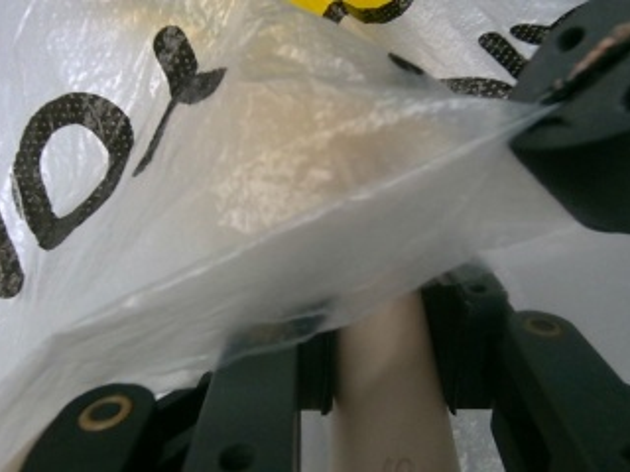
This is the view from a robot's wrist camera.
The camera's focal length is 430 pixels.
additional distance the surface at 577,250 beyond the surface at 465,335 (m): 0.051
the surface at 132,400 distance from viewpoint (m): 0.062
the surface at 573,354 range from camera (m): 0.063
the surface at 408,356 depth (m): 0.077
